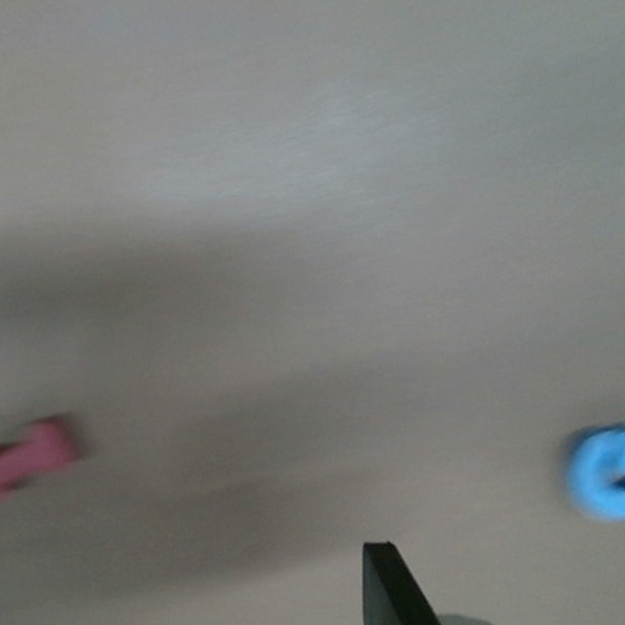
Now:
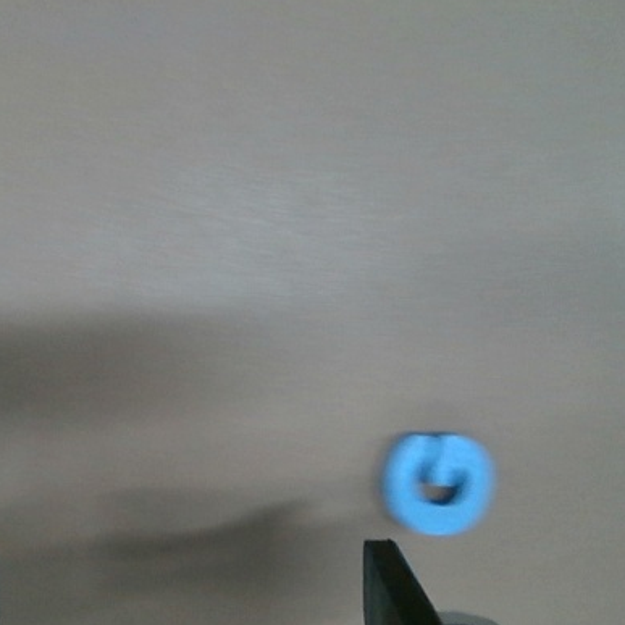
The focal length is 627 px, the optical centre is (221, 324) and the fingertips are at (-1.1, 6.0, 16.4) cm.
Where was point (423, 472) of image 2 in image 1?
[609, 462]
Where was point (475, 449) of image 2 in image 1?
out of view
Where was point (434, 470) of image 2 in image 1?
[620, 460]
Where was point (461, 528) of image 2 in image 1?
out of view
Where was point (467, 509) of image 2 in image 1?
out of view
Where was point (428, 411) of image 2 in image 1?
[611, 403]
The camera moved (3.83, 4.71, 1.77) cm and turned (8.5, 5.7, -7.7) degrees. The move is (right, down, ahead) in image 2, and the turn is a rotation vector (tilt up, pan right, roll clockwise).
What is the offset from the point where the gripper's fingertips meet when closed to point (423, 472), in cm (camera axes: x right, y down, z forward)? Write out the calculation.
Match in image 1: (609, 462)
Lens distortion: small
Without the rotation = (609, 462) rotated by (-8.5, -5.7, 7.7) degrees = (517, 600)
Parallax in y = 600 - 472 = 128 px
Pixels from centre = 600 - 324 = 276 px
Depth = (focal length * move down - pixels from centre * move ahead) / parallax = (627 * 4.71 - 276 * 1.77) / 128 = (2953.17 - 488.52) / 128 = 2464.65 / 128 = 19.3 cm
Right of the camera = (x - centre x) * depth / focal length = (423 - 221) * 19.3 / 627 = 6.2 cm
Down from the camera = (y - centre y) * depth / focal length = (472 - 324) * 19.3 / 627 = 4.6 cm
Offset = (right, down, depth) - fingertips = (6.2, 4.6, 19.3) - (-1.1, 6.0, 16.4) = (7.3, -1.4, 2.9) cm
Would the fingertips close on that exact spot? no
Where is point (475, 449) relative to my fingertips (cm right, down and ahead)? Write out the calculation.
Match in image 1: out of view, so can't triangulate
Depth: about 18.8 cm
Right of the camera = (x - centre x) * depth / focal length = (475 - 221) * 18.8 / 627 = 7.6 cm
Down from the camera = (y - centre y) * depth / focal length = (449 - 324) * 18.8 / 627 = 3.7 cm
Offset = (right, down, depth) - fingertips = (7.6, 3.7, 18.8) - (-1.1, 6.0, 16.4) = (8.7, -2.3, 2.4) cm
Would the fingertips close on that exact spot? no
